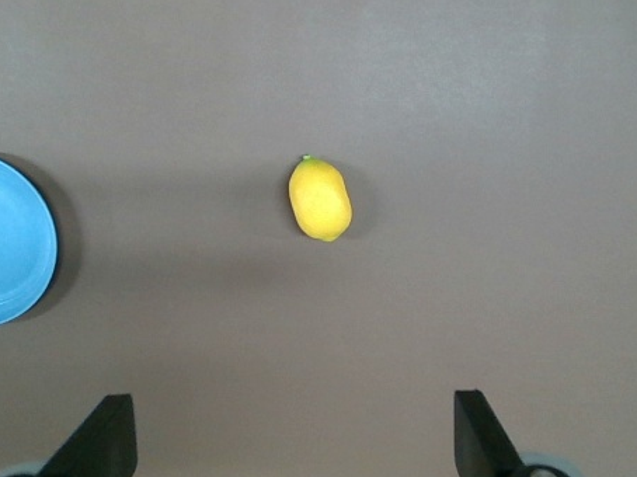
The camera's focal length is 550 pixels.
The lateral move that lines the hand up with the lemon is 0.003 m to the right.
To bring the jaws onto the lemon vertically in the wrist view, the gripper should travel 0.013 m up.
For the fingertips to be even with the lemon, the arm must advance 0.390 m.
